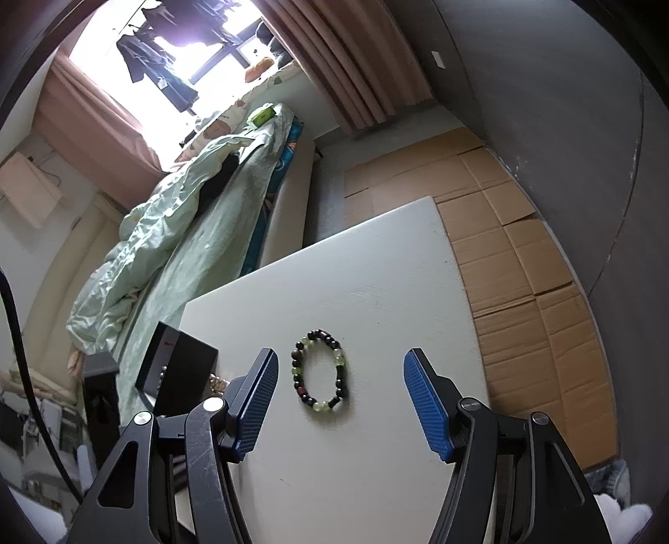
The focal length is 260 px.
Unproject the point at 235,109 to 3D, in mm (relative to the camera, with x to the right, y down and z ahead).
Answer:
(-673, -1173, 1296)

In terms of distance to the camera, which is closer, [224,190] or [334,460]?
[334,460]

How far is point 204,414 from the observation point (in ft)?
0.203

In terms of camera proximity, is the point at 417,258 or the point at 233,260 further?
the point at 233,260

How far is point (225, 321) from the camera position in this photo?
32.3 centimetres

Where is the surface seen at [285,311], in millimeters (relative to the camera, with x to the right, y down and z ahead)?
(-55, 25, 269)

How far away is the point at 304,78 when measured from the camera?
3.797 ft

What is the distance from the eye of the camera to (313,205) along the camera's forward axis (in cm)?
124.2

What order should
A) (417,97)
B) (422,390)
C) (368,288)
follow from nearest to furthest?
(422,390)
(368,288)
(417,97)

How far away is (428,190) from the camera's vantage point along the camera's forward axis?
0.880 m

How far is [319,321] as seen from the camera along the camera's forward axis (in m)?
0.237

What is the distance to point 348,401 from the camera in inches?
7.11

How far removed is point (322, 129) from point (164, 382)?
5.530 feet

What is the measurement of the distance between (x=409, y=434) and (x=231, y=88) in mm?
2723

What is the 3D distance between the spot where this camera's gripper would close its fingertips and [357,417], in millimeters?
71

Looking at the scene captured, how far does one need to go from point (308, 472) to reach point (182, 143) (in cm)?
267.7

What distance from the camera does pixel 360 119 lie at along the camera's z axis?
128.8cm

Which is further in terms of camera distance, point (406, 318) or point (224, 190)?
point (224, 190)

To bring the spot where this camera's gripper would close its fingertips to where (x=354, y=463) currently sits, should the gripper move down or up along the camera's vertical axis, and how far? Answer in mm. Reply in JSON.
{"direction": "down", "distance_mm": 86}

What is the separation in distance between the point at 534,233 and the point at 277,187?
0.886m

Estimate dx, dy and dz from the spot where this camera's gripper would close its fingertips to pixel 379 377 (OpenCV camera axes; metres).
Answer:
(0.029, 0.028, 0.049)

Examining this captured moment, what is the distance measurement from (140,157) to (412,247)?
2.079m

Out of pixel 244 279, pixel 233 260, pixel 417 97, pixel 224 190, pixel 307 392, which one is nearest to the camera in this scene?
pixel 307 392

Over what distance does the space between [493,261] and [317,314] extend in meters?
0.587

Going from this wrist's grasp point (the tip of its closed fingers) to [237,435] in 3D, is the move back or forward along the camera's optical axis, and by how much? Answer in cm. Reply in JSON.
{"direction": "back", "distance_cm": 6.8}

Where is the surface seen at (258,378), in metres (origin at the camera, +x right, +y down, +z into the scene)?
(-0.029, 0.032, 0.086)

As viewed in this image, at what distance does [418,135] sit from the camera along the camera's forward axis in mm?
1115
